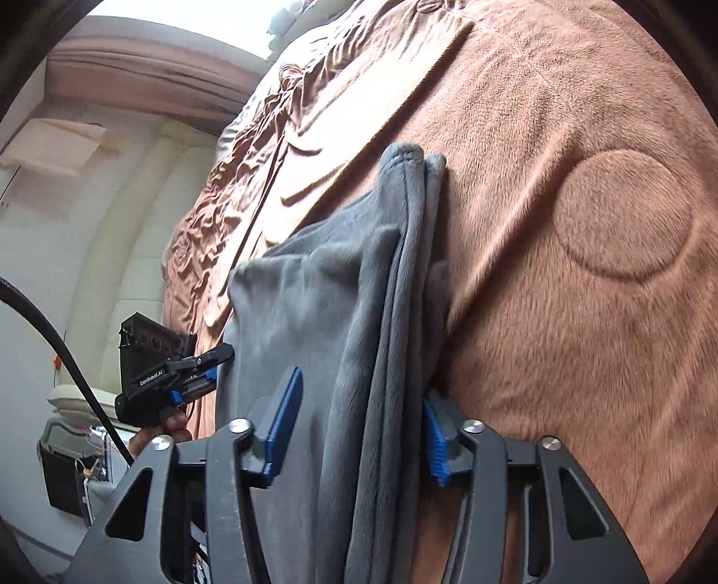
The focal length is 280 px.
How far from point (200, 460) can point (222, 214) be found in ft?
2.489

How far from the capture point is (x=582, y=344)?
0.222ft

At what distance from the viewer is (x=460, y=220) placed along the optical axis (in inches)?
4.78

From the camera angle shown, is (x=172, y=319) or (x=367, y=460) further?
(x=172, y=319)

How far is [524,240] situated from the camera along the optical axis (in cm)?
9.2

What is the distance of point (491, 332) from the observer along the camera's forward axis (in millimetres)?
96

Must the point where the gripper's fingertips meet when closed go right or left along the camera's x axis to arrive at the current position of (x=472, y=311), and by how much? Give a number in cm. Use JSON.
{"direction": "right", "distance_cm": 4.4}

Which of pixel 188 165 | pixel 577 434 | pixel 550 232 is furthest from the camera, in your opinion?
pixel 188 165

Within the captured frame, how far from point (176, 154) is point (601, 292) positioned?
2.102m

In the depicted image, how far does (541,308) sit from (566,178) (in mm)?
53

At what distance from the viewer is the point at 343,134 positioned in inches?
11.30

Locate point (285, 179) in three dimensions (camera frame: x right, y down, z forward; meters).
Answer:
(-0.102, -0.180, 0.388)

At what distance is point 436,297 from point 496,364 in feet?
0.112

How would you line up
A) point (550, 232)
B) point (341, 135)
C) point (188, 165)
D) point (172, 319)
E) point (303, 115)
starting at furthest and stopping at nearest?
1. point (188, 165)
2. point (172, 319)
3. point (303, 115)
4. point (341, 135)
5. point (550, 232)

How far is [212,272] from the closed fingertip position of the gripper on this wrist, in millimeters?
664

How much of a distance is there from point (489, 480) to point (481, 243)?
3.47 inches

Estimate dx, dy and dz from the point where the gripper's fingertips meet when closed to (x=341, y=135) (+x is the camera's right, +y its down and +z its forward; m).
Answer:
(-0.016, -0.228, 0.161)

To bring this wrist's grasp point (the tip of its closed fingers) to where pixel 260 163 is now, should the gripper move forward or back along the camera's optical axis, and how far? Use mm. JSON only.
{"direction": "forward", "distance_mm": 418}

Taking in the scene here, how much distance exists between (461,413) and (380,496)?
4.0 centimetres

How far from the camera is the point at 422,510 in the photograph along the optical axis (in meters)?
0.093

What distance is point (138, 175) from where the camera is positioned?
126.7 centimetres

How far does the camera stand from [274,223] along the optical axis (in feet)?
1.186

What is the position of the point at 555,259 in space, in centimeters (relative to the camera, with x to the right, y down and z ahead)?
(7.0, -1.5, 8.2)

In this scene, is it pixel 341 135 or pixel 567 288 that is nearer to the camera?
pixel 567 288

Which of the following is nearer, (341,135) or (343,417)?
(343,417)

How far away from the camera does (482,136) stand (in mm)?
123

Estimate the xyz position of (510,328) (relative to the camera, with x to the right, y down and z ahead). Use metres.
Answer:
(0.054, 0.009, 0.090)
